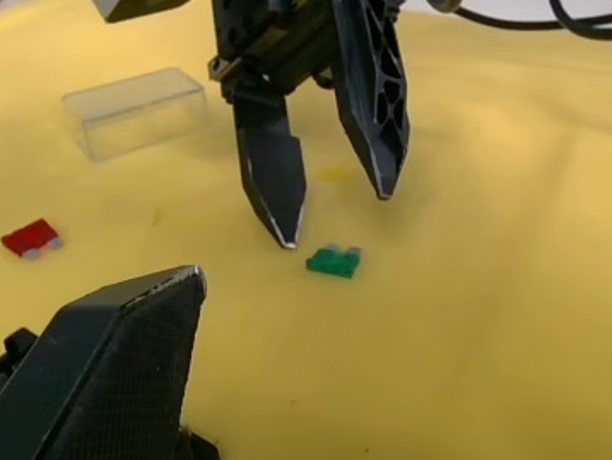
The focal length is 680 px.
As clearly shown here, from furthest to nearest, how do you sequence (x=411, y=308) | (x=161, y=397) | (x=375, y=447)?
(x=411, y=308) → (x=375, y=447) → (x=161, y=397)

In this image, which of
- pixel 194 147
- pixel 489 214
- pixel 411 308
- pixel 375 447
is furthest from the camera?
pixel 194 147

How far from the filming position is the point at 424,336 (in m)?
0.23

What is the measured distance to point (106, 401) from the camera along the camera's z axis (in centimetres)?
7.1

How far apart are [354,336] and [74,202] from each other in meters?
0.15

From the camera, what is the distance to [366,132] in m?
0.24

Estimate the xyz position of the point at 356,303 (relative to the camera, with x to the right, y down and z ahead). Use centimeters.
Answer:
(1.8, 2.6, 24.0)

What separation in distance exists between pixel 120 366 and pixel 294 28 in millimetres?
201

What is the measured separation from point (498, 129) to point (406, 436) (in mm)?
200

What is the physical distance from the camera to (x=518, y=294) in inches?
9.44

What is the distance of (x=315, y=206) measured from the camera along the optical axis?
0.951ft

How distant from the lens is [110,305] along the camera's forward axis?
81 millimetres

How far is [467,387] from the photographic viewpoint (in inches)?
8.13

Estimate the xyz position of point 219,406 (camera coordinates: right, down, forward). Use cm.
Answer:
(-2.6, 5.4, 20.9)

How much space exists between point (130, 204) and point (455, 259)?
0.14 m

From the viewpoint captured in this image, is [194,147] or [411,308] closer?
[411,308]

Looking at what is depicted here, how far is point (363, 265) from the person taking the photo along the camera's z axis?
10.10 inches

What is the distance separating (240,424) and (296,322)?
0.04 m

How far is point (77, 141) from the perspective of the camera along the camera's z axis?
1.126 ft

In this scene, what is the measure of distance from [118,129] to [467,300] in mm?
194

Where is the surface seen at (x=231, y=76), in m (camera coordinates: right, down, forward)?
(-0.030, -0.064, 0.285)

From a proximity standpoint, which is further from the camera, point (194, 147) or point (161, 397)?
point (194, 147)

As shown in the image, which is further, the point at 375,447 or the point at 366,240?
the point at 366,240
